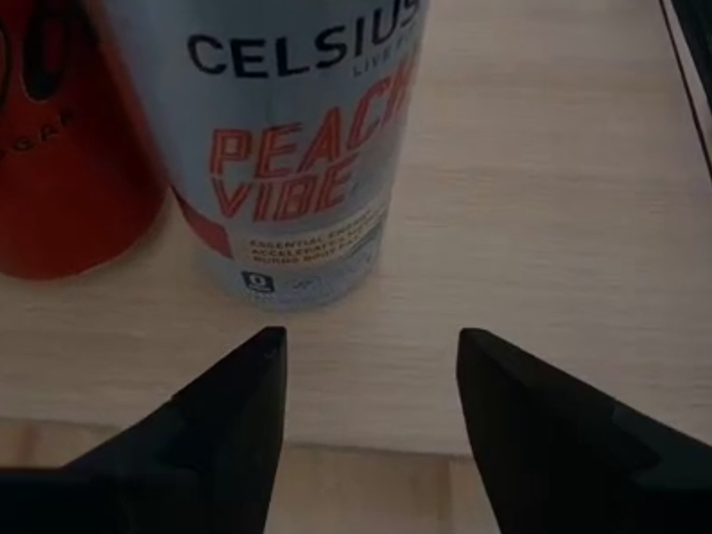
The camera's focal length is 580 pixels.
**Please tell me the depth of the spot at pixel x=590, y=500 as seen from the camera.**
The depth is 0.066 m.

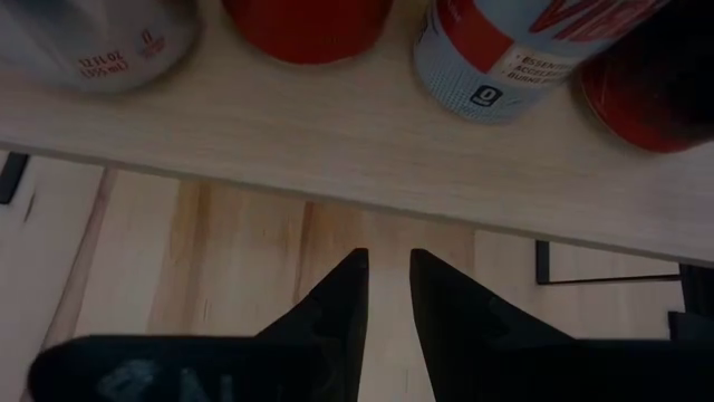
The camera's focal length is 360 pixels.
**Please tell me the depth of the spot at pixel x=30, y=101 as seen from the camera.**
The depth is 0.120 m.

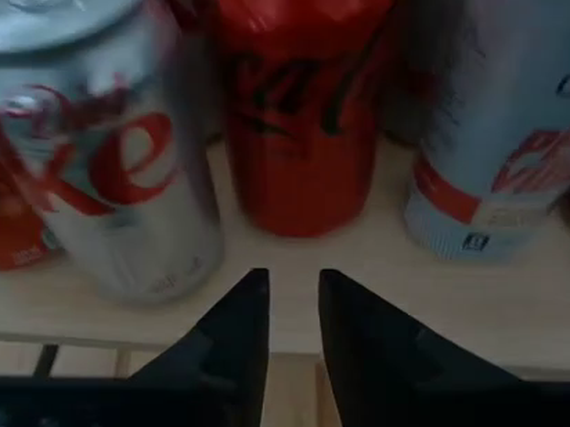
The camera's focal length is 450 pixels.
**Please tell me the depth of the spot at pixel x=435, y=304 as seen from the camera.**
The depth is 0.191 m.

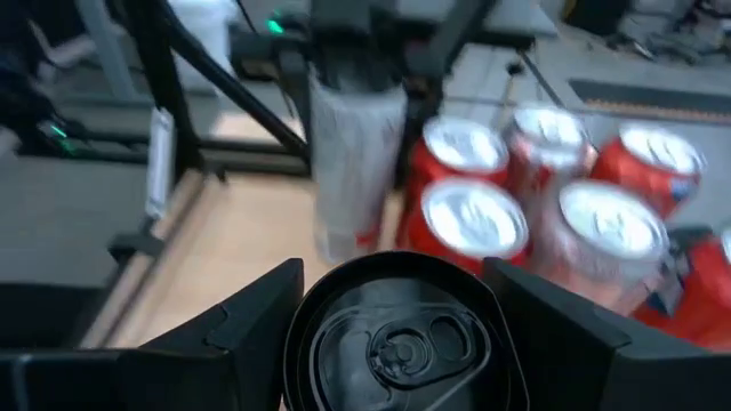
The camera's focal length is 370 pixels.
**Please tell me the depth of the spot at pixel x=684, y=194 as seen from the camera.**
The depth is 0.242 m.

